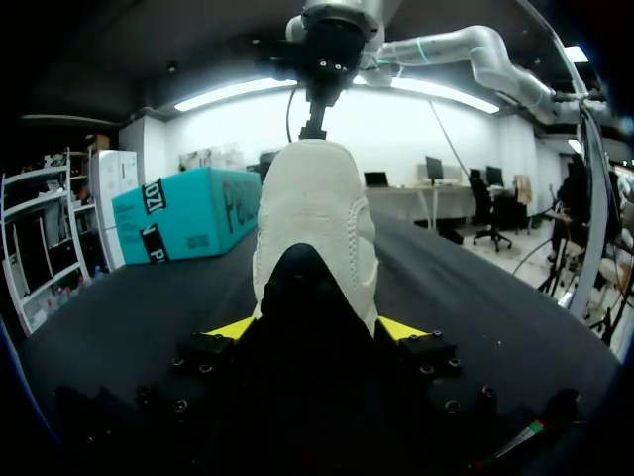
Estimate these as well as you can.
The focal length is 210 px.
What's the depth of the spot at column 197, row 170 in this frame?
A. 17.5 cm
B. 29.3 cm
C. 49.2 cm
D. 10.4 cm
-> B
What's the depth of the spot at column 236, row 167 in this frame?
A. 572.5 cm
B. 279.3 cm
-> B
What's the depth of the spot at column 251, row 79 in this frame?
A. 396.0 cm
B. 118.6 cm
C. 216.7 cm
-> C
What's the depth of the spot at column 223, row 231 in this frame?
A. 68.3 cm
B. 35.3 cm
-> B
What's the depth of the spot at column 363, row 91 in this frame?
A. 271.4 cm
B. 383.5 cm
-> A
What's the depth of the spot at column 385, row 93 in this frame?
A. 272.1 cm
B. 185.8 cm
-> A
